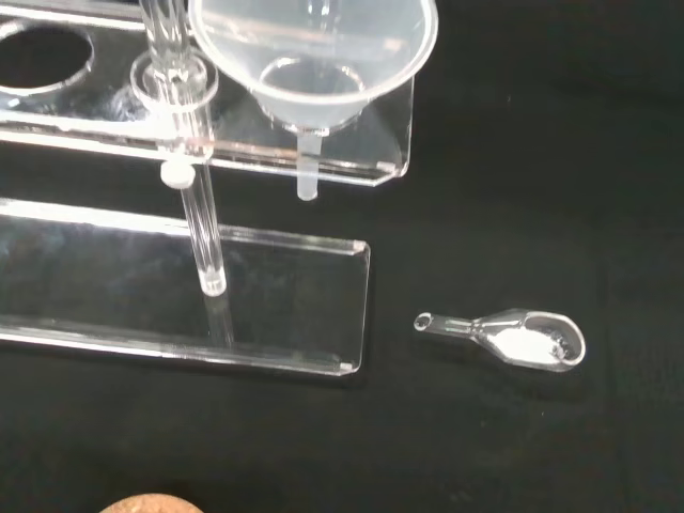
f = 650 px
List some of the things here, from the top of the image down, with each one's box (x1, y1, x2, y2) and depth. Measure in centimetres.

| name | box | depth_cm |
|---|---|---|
| glass weighing scoop | [189, 0, 438, 200] | 26.9 |
| clear acrylic rack | [0, 0, 437, 376] | 26.0 |
| glass weighing scoop | [414, 309, 586, 372] | 41.7 |

